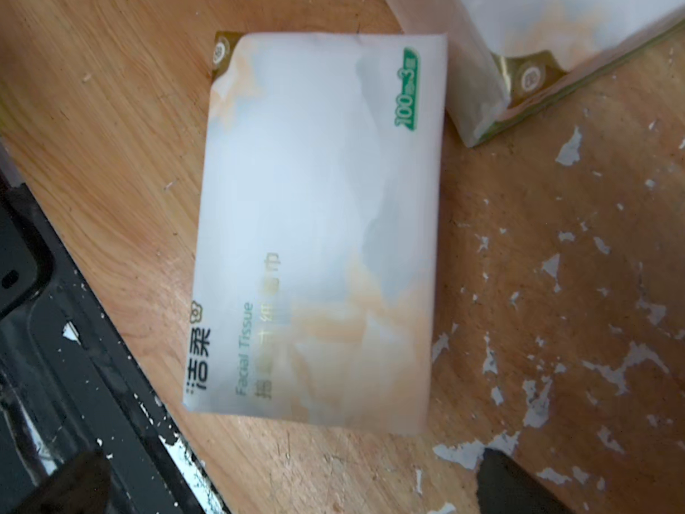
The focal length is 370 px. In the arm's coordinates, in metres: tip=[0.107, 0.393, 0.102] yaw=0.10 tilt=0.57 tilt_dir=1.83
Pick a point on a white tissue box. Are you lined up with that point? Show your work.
White tissue box: pixel (314, 273)
Going straight down, the gripper lands at: (309, 428)
Offset right in the picture ≈ 0.002 m
Offset up in the picture ≈ 0.049 m
Picture right, in the arm's axes = (cos(yaw), sin(yaw)) = (cos(0.10), sin(0.10)) = (0.995, 0.100)
Picture up, in the arm's axes = (-sin(yaw), cos(yaw)) = (-0.100, 0.995)
Move = offset right × picture right + offset up × picture up = 0.002 × (0.995, 0.100) + 0.049 × (-0.100, 0.995) = (-0.003, 0.049) m
Target = tip + move = (0.107, 0.393) + (-0.003, 0.049) = (0.104, 0.442) m
Length of the move = √((-0.003)² + 0.049²) = 0.049 m
Lined up (within 0.02 m)? 0.049 ≥ 0.02, so no
